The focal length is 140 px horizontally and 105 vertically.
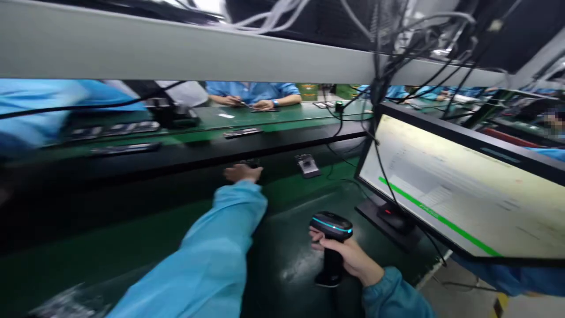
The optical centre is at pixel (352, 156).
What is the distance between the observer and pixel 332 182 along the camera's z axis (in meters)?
0.507

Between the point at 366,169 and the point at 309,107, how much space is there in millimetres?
1067

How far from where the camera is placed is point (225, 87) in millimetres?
943

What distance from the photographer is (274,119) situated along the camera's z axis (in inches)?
33.21

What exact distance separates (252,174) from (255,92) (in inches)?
37.51

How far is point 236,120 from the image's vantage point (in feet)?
2.589

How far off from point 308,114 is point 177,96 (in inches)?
35.42

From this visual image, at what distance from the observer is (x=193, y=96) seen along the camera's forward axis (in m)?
1.063

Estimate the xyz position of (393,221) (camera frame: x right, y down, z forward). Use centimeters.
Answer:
(11.9, 24.9, 39.9)

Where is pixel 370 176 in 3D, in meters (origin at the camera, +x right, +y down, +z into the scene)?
(0.051, 0.073, 0.393)

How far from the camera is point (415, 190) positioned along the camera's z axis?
0.970ft

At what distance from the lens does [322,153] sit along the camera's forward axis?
2.045 ft

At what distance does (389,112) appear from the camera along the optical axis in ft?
0.746

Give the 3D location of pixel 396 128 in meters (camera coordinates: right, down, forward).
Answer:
(0.076, -0.064, 0.238)

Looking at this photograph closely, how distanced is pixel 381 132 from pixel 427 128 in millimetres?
84

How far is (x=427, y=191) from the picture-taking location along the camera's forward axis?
273 mm
